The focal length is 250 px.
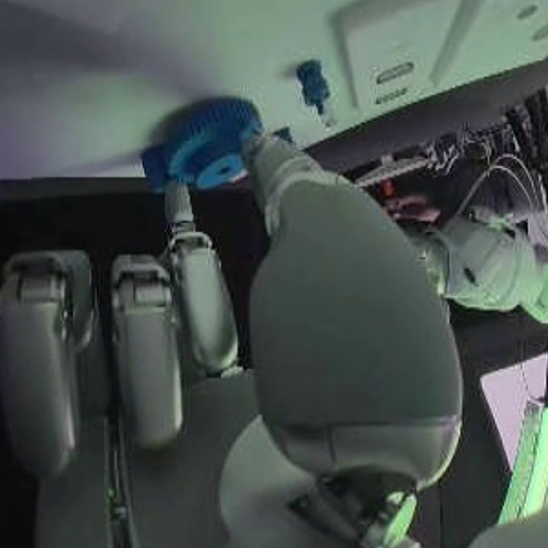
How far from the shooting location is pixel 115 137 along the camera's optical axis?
4.09 inches

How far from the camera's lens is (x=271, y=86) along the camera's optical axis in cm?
11.6

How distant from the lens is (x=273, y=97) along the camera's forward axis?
129mm

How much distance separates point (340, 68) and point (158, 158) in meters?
0.12

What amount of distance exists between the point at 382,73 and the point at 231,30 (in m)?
0.10

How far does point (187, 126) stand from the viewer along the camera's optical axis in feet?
0.36

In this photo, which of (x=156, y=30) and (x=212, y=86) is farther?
(x=212, y=86)

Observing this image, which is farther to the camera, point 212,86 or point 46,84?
point 212,86

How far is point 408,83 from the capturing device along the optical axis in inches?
5.37

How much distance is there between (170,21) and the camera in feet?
0.17

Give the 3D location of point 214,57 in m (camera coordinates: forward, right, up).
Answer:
(0.079, -0.022, 0.068)

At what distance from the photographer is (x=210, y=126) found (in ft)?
0.37

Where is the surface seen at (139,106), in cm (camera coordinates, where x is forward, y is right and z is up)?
(8.9, -6.0, 6.0)

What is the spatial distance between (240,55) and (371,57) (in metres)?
0.07

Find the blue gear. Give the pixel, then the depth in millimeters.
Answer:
(201, 143), 120 millimeters

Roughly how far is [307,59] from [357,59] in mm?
24

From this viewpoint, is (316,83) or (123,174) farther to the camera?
(123,174)

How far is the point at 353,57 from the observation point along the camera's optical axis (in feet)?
0.31
